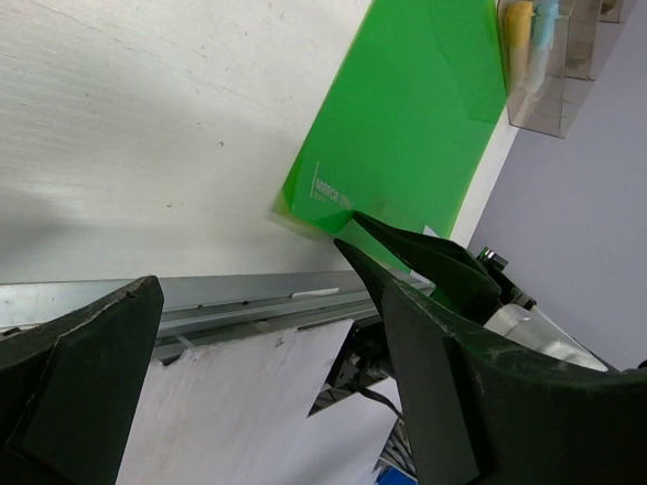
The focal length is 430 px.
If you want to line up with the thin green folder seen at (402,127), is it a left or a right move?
Right, no doubt.

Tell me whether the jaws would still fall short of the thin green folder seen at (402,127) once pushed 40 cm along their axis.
No.

